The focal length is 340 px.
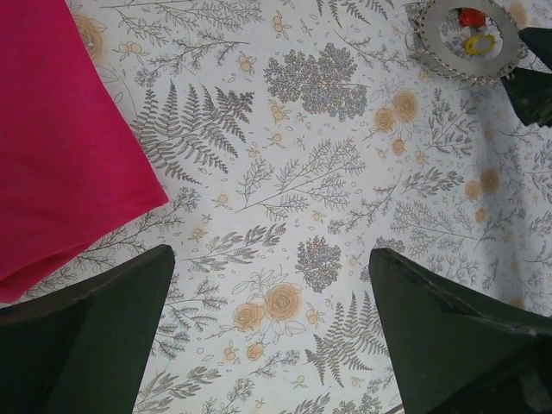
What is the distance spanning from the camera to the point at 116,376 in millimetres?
98

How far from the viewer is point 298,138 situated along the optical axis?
1.209 feet

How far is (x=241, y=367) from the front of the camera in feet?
1.12

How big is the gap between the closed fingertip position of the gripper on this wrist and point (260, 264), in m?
0.20

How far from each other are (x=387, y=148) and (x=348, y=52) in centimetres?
12.4

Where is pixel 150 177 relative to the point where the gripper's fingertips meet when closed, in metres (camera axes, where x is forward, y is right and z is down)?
(0.151, -0.111, -0.049)

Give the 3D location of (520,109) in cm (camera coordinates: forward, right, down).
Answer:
(42.5, 31.1, -13.0)

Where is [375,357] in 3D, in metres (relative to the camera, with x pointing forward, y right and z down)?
(0.406, 0.119, 0.178)

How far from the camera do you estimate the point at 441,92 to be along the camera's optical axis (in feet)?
1.48

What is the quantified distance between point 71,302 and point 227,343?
278mm

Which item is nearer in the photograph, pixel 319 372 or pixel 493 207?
pixel 319 372

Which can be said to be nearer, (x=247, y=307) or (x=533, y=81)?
(x=247, y=307)

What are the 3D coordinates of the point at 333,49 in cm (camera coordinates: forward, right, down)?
(38.6, 6.4, -18.8)

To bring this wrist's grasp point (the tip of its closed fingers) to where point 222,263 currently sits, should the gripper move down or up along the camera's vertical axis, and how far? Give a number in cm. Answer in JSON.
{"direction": "down", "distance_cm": 3.3}

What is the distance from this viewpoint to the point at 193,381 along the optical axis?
32.4cm

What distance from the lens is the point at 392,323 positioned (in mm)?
124

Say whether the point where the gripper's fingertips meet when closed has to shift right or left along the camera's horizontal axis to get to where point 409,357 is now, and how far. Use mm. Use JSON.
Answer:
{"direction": "right", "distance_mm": 47}

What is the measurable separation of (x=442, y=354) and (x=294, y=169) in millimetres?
293

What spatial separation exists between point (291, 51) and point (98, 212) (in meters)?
0.26

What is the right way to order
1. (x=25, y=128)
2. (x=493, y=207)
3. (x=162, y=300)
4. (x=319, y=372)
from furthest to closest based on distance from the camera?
(x=493, y=207) > (x=319, y=372) > (x=25, y=128) > (x=162, y=300)

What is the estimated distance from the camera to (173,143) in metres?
0.32

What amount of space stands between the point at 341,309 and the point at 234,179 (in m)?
0.19

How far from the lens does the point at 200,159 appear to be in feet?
1.08

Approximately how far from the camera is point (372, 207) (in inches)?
15.96

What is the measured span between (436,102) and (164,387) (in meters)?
0.47

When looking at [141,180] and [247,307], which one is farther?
[247,307]

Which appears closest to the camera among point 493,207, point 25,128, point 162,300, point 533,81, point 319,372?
point 162,300
